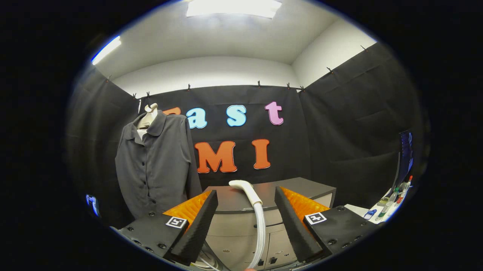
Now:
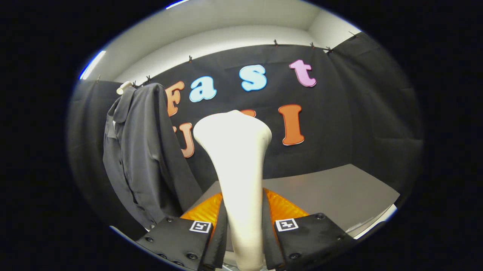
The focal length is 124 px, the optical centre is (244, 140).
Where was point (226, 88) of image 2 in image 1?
[215, 121]
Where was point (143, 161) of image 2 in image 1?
[174, 164]
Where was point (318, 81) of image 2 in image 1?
[285, 120]
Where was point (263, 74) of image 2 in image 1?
[244, 114]
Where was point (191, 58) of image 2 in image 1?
[189, 86]
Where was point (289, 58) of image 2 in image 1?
[266, 99]
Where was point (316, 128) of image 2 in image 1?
[279, 157]
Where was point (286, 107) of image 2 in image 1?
[257, 141]
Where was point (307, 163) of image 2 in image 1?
hidden
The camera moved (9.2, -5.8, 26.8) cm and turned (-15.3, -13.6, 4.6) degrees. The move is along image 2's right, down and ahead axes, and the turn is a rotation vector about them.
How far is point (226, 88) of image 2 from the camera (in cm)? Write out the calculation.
Match in image 1: (215, 121)
Lens distortion: too large to triangulate
Depth: about 86.0 cm
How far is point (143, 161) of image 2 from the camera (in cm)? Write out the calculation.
Match in image 1: (174, 164)
Lens distortion: too large to triangulate
Depth: about 22.5 cm
